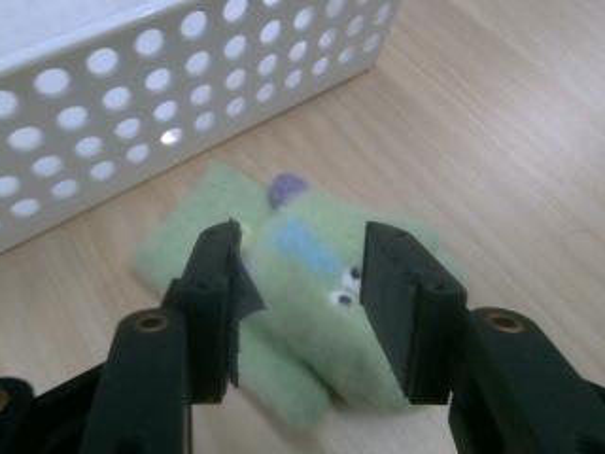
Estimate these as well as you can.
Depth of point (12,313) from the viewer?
Approximately 14.4 cm

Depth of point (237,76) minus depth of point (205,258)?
Approximately 7.4 cm

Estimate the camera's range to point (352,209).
Approximately 17.5 cm

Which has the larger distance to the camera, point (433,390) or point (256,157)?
Point (256,157)

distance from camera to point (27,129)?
Approximately 11.3 cm

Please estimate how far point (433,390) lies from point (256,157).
Approximately 13.4 cm

